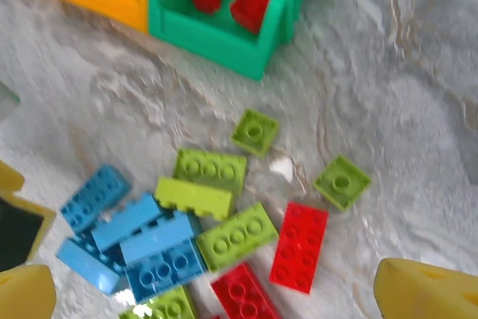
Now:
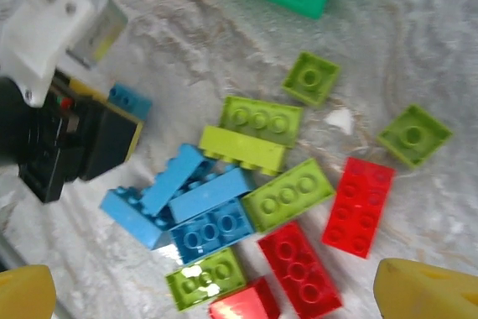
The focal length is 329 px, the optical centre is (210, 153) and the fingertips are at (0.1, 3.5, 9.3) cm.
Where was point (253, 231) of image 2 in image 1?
[205, 269]
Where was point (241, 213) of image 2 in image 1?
[194, 253]
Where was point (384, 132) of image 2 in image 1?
[318, 179]
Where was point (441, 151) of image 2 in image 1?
[365, 194]
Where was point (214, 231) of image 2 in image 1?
[168, 269]
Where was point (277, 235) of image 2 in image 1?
[229, 276]
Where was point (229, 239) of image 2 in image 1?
[181, 277]
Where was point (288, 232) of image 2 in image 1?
[239, 273]
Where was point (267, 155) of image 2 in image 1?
[218, 202]
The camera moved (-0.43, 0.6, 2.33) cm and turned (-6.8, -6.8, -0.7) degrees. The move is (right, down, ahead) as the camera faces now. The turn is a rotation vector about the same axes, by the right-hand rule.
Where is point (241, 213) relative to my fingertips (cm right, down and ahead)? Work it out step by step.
Match in image 1: (194, 253)
Lens distortion: small
Corrected for the turn = (194, 253) rotated by (6.8, 6.8, 0.7) degrees = (232, 212)
Disparity in x = 232 − 241 = -9 px, too small to triangulate
Estimated depth ≈ 24.6 cm
Right of the camera = (x − centre x) × depth ÷ focal length = (241 − 210) × 24.6 ÷ 329 = 2.3 cm
Down from the camera = (y − centre y) × depth ÷ focal length = (213 − 153) × 24.6 ÷ 329 = 4.5 cm
From the fingertips = (right, down, depth) − fingertips = (2.3, 4.5, 24.6) − (0.1, 3.5, 9.3) = (2.2, 1.0, 15.3) cm
Between the fingers? no
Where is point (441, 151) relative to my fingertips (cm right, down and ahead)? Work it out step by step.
Match in image 1: (365, 194)
Lens distortion: small
Corrected for the turn = (365, 194) rotated by (6.8, 6.8, 0.7) degrees = (414, 158)
Disparity in x = 414 − 441 = -27 px
Pixels from centre = 414 − 210 = 204 px
Depth = (focal length × move right − pixels from centre × move ahead) ÷ disparity = (329 × (-0.43) − 204 × 2.33) ÷ (-27) = (-141.47 − 475.32) ÷ (-27) = -616.79 ÷ (-27) = 22.8 cm
Right of the camera ≈ 16.2 cm
Down from the camera ≈ -0.1 cm
From the fingertips = (right, down, depth) − fingertips = (16.2, -0.1, 22.8) − (0.1, 3.5, 9.3) = (16.1, -3.6, 13.5) cm
Between the fingers? no
